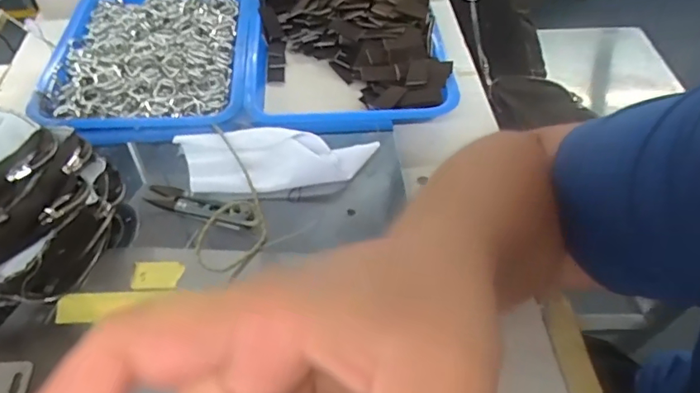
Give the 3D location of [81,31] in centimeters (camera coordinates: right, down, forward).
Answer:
(-32.7, -20.1, 60.9)

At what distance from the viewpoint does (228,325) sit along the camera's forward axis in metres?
0.13

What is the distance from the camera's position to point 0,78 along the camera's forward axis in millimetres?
589

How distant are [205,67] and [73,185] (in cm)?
23.4

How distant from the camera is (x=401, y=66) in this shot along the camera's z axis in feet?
1.89

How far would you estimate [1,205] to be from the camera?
0.36m

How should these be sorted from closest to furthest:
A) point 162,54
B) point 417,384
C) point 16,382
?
point 417,384, point 16,382, point 162,54

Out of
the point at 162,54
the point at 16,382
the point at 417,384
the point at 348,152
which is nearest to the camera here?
the point at 417,384

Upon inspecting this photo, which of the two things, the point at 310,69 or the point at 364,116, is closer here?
the point at 364,116

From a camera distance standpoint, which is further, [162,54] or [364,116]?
[162,54]

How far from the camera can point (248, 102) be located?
1.755 ft

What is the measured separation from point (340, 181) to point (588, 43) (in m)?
0.85

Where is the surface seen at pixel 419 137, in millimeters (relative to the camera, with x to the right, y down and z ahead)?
(70, -61, 541)

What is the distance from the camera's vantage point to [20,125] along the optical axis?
1.366 feet

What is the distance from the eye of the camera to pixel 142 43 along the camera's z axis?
1.931 ft

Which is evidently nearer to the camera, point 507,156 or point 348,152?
point 507,156

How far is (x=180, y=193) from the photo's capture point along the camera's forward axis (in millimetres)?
455

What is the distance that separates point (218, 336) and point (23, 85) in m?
0.60

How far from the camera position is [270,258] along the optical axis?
416 millimetres

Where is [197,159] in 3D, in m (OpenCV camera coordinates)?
(-0.144, -0.035, 0.478)

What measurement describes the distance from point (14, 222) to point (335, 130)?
29.1cm

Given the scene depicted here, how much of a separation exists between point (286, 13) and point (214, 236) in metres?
0.34

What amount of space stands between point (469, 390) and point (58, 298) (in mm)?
354
